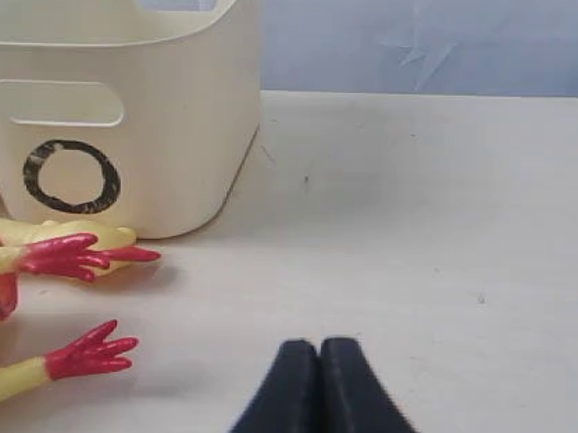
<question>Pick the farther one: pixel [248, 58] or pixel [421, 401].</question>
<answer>Pixel [248, 58]</answer>
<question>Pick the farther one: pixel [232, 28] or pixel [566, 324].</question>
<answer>Pixel [232, 28]</answer>
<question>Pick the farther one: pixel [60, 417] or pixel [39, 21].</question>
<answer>Pixel [39, 21]</answer>
